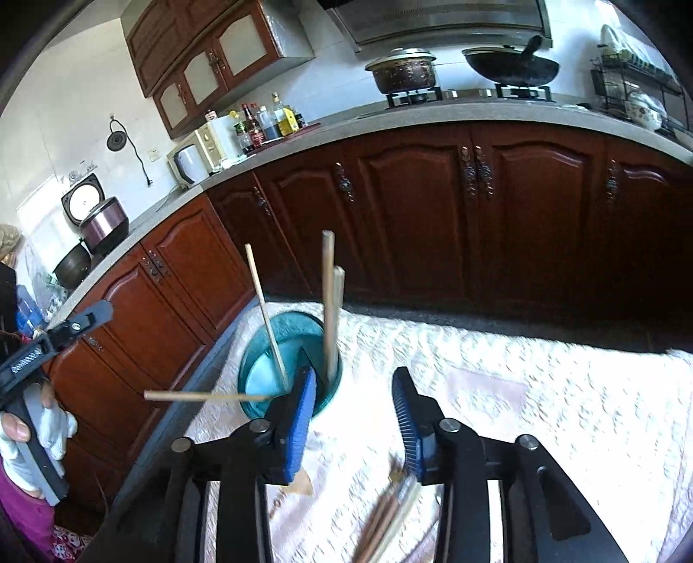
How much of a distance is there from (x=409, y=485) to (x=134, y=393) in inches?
49.24

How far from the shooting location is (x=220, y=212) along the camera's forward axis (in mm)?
1175

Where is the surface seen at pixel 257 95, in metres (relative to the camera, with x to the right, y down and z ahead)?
(-0.541, -1.257, 1.144)

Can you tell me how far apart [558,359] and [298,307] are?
39.1cm

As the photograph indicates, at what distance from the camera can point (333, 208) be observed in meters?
0.921

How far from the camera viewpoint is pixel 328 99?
3.485ft

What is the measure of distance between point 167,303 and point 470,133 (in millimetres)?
1329

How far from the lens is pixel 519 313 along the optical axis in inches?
34.55

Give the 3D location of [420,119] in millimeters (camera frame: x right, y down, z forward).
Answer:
(187, -493, 555)

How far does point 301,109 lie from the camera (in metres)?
1.152

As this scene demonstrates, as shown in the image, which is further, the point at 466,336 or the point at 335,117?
the point at 335,117

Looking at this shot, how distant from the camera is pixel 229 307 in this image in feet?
4.474

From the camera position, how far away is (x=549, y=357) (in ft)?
0.778

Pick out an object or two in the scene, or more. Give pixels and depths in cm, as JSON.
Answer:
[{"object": "cloth", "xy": [520, 390], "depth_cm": 24.5}, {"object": "cup", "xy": [286, 347], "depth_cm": 30.2}]

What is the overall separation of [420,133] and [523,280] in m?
0.583

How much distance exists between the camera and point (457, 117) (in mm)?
508

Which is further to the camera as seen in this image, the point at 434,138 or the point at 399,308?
the point at 399,308

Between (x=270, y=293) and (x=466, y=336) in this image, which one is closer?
(x=466, y=336)
